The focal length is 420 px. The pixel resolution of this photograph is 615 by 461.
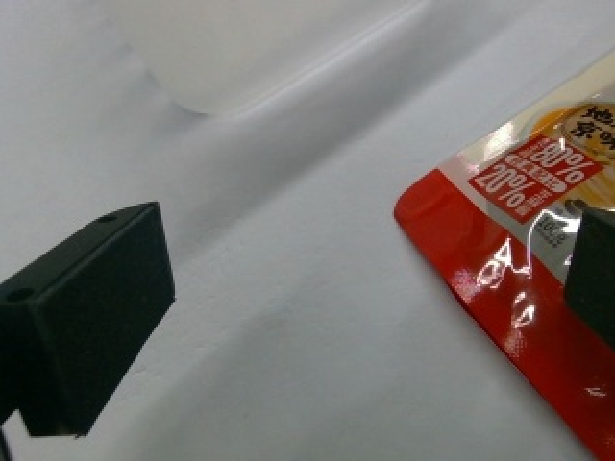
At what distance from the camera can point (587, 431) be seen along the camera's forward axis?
9.0 centimetres

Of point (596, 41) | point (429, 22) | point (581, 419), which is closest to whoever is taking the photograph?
point (581, 419)

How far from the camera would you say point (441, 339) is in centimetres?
11.3

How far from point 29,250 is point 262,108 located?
0.326 feet

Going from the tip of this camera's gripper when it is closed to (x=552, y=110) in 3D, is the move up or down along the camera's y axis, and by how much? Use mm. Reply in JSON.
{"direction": "up", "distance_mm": 42}

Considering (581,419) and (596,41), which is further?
(596,41)

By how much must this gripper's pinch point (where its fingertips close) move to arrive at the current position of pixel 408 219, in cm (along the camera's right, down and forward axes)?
(1.3, -0.5, 1.8)

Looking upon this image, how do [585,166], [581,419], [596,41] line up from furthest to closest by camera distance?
1. [596,41]
2. [585,166]
3. [581,419]

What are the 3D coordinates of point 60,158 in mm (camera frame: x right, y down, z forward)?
(-99, -29, 176)

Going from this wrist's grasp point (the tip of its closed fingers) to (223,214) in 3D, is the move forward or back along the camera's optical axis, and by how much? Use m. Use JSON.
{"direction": "forward", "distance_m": 0.037}

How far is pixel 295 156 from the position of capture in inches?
5.99

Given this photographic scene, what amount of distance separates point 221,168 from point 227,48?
41mm

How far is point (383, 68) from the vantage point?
0.163 m

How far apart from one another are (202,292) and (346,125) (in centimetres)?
7.8

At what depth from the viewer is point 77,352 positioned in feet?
0.219

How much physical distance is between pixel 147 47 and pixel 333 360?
0.114m

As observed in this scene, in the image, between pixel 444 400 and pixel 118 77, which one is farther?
pixel 118 77

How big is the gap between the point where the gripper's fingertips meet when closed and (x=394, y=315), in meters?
0.025

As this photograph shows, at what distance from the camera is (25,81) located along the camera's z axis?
205 mm

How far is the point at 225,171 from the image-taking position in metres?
0.155

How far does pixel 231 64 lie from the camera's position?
0.482 feet

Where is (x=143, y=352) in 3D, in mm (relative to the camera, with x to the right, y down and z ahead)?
(-49, 37, 130)

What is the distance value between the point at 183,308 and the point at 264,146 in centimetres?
6.4

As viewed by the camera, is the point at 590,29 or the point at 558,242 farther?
the point at 590,29

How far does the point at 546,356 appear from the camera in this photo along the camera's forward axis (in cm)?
9.7

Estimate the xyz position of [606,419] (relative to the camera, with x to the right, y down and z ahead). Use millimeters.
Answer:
(68, 43, 90)

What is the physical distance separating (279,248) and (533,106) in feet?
0.324
